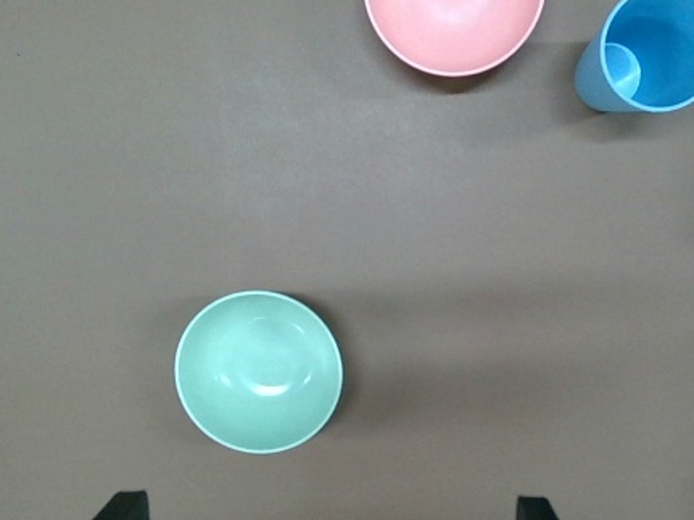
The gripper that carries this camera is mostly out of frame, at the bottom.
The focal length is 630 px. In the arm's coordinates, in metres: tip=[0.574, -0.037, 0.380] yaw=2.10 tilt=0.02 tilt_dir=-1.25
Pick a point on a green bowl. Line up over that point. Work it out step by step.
Green bowl: pixel (258, 364)
Going straight down, the gripper lands at: (371, 302)
Offset right in the image ≈ -0.101 m
Offset up in the image ≈ -0.053 m
Image right, in the arm's axes = (cos(yaw), sin(yaw)) = (cos(2.10), sin(2.10)) = (-0.505, 0.863)
Image up, in the arm's axes = (-sin(yaw), cos(yaw)) = (-0.863, -0.505)
Move = offset right * image right + offset up * image up = -0.101 * (-0.505, 0.863) + (-0.053) * (-0.863, -0.505) = (0.097, -0.060) m
New position = tip + move = (0.574, -0.037) + (0.097, -0.060) = (0.671, -0.097) m
Length of the move = sqrt(0.097^2 + (-0.060)^2) = 0.114 m
Lined up to begin with (within 0.02 m)? 0.114 >= 0.02, so no
